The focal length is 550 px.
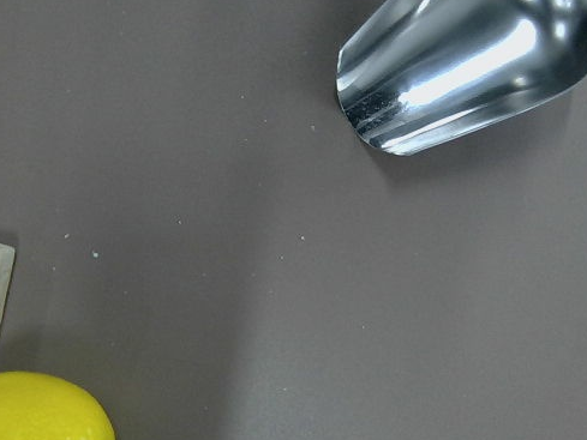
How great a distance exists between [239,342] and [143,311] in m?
0.058

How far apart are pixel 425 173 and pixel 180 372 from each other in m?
0.181

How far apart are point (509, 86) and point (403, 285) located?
0.123 meters

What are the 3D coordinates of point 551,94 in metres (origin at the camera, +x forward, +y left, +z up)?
(0.281, -0.133, 0.065)

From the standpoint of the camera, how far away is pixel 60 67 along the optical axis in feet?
1.063

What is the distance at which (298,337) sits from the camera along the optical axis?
1.047 feet

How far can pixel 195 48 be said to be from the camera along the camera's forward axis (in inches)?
12.61

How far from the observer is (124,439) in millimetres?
324

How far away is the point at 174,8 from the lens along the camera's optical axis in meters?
0.321

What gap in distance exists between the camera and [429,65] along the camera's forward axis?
0.972ft

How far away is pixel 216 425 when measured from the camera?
0.322 metres

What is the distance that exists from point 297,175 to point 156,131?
84 mm

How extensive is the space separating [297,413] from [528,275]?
0.508ft

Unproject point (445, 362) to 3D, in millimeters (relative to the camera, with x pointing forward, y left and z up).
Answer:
(316, -88, -82)

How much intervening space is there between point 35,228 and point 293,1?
197 mm

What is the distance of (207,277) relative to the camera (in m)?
0.321

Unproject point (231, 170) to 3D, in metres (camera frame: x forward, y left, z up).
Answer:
(0.320, 0.036, 0.028)

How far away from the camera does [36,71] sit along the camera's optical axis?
0.325m
